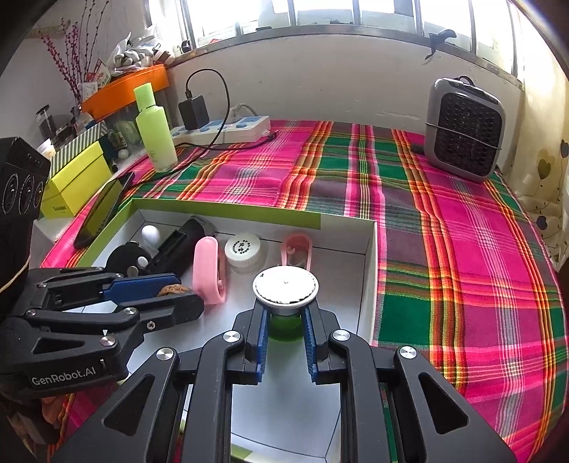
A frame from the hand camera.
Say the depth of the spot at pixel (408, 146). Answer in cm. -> Around 29.4 cm
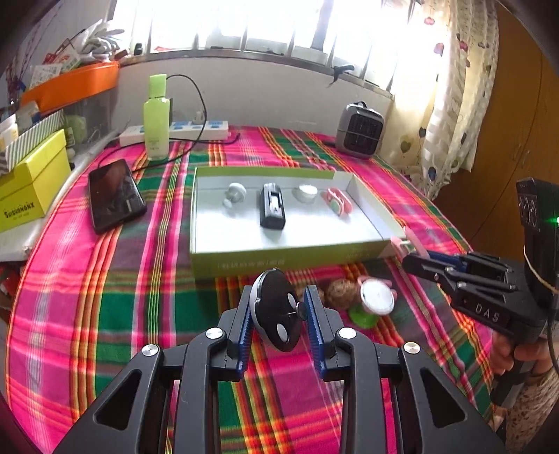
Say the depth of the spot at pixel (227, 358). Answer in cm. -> Around 6.8 cm
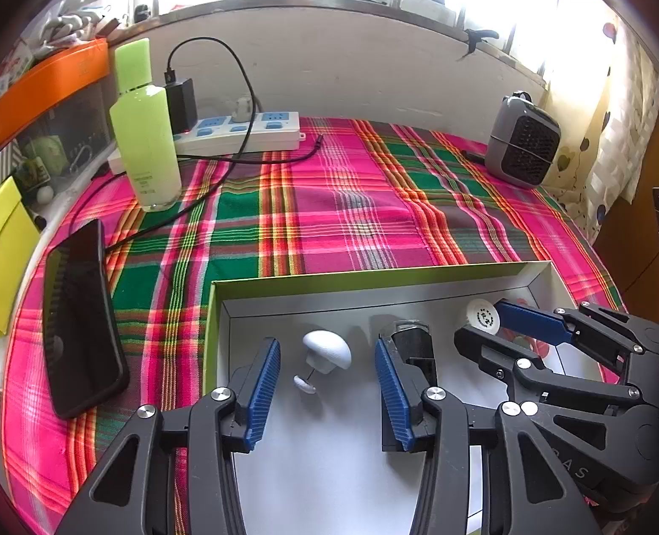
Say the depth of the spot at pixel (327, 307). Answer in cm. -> Around 14.6 cm
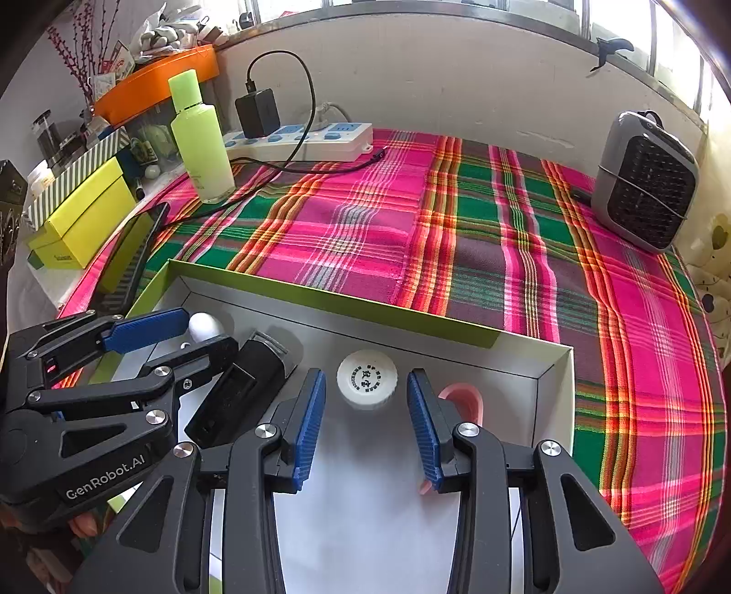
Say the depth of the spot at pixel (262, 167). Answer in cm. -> Around 30.2 cm
